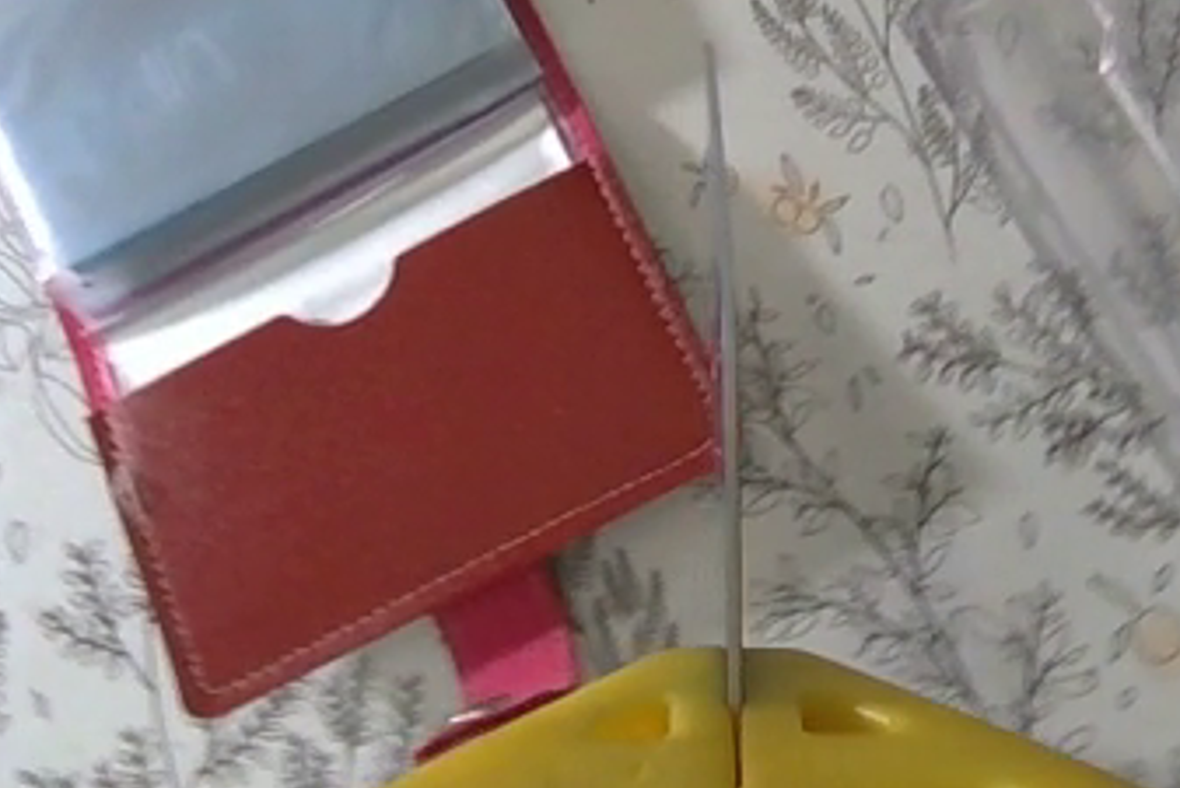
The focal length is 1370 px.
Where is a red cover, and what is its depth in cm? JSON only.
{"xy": [323, 481], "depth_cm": 23.5}
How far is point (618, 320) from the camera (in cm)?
23.6
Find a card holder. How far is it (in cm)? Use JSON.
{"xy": [383, 341], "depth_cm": 23.9}
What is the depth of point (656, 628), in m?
0.239
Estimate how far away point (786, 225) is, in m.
0.245
